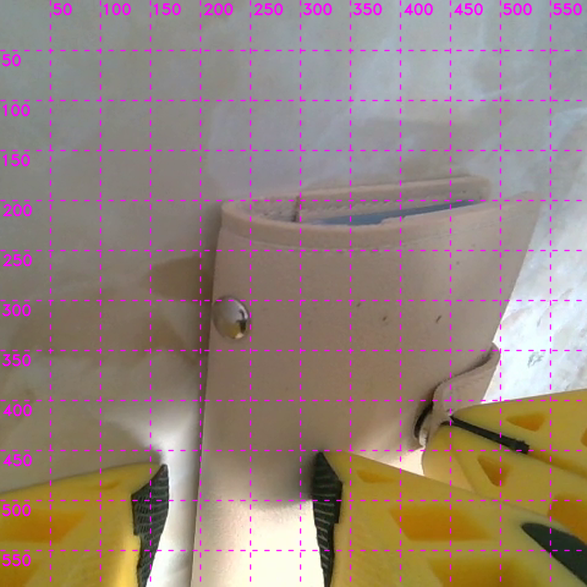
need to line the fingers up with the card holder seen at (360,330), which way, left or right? right
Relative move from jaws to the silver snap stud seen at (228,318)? left 1 mm, then up 37 mm, then back 5 mm
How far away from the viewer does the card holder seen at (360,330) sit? 77 mm
